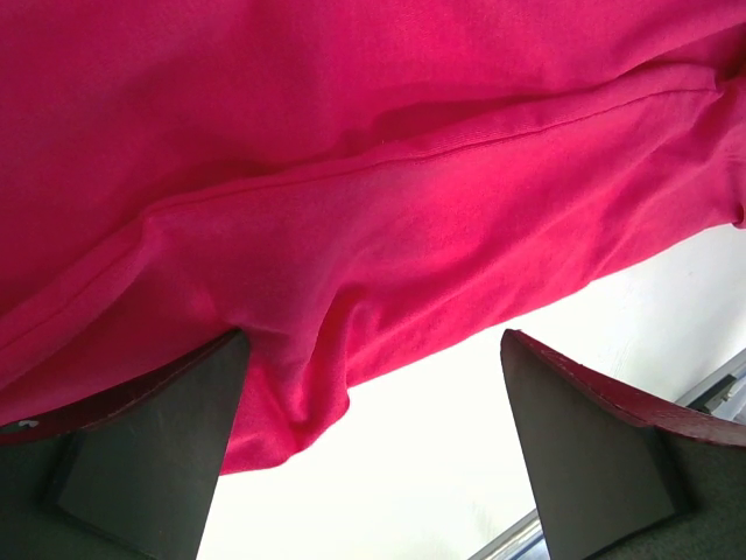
1. Is the red cloth @ x=353, y=181 less than 2.5 centimetres from where the fingers end?
no
